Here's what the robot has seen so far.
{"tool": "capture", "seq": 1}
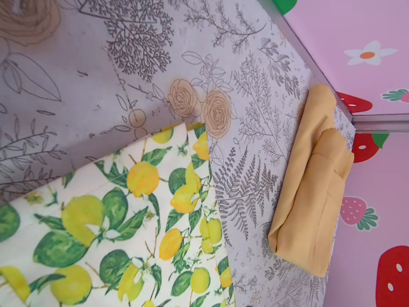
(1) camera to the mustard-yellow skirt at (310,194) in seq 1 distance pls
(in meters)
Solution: Roughly 0.307 m
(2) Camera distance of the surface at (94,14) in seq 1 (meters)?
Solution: Roughly 0.141 m
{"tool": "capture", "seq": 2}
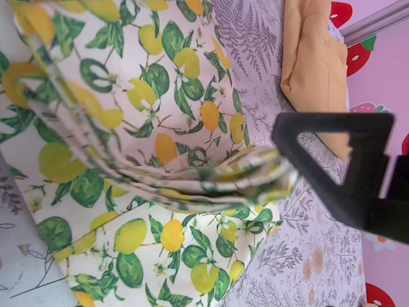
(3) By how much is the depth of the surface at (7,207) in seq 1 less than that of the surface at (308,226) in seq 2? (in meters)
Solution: 0.249 m
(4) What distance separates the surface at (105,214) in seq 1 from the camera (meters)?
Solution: Roughly 0.137 m
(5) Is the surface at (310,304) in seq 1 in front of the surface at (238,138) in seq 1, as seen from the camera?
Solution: No
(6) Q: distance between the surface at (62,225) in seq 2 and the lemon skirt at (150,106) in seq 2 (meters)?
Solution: Roughly 0.091 m
